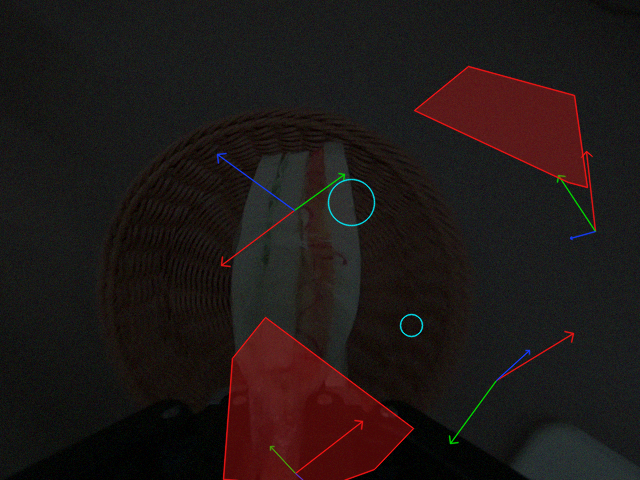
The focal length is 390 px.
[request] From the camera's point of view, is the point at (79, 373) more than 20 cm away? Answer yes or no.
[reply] Yes.
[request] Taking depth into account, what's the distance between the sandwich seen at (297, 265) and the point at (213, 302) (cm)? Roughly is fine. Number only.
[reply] 22
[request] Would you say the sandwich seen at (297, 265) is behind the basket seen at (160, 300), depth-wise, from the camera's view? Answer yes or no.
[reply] No.
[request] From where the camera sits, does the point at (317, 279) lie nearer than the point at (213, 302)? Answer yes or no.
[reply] Yes.
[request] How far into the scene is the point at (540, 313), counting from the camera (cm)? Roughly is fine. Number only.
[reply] 36
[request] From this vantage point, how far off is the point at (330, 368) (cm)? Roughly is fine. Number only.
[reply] 13
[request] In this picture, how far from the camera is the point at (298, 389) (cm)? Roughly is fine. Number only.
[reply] 12
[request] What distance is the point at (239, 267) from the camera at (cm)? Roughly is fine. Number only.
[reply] 15
